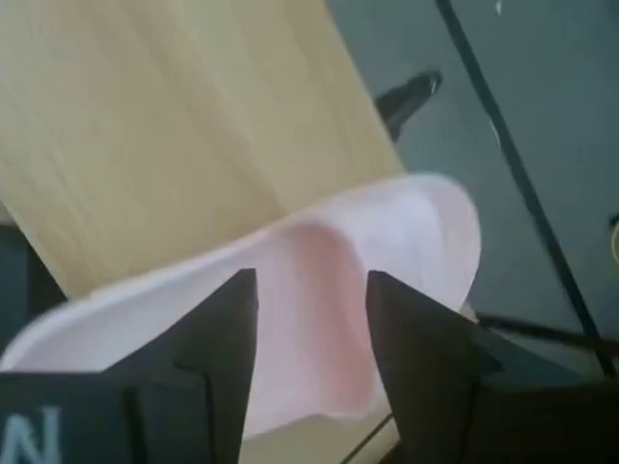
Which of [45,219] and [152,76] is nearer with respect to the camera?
[45,219]

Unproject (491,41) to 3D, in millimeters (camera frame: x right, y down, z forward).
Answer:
(714, -749, 1719)

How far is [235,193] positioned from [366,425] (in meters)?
0.150

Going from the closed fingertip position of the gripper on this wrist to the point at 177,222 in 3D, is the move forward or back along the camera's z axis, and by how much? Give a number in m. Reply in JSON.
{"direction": "forward", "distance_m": 0.088}

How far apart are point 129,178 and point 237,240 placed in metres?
0.060

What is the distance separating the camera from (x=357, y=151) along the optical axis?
0.818 ft

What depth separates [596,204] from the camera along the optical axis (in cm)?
198.3

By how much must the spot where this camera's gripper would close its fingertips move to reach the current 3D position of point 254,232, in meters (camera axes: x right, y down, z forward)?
(-0.029, -0.018, 0.106)

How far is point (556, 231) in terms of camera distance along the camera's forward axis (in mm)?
1838

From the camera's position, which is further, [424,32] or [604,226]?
[604,226]

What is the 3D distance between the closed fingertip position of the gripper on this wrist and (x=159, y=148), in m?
0.126

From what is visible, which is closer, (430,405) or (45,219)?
(430,405)

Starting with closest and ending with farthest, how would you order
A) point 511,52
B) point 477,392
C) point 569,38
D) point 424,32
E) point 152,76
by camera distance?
point 477,392 → point 152,76 → point 424,32 → point 511,52 → point 569,38

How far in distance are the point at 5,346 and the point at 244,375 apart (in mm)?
122

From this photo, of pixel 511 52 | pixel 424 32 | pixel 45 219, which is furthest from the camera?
pixel 511 52

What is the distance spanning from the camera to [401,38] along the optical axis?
149.5cm

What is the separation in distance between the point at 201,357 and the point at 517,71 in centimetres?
203.4

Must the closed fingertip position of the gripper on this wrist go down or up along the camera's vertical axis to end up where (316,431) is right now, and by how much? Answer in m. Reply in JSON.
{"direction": "down", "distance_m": 0.089}

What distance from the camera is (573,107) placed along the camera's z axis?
6.377ft

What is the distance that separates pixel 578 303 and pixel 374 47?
1.375m

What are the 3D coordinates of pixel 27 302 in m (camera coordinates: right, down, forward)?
(-0.115, 0.029, 0.162)

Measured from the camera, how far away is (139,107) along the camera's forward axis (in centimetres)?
19.2

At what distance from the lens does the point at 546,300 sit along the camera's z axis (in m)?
1.780

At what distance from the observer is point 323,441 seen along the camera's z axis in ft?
0.750

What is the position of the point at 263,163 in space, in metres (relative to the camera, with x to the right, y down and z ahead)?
(-0.024, -0.036, 0.221)

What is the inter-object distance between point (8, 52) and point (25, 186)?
5.8cm

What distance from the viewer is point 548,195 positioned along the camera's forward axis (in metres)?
1.829
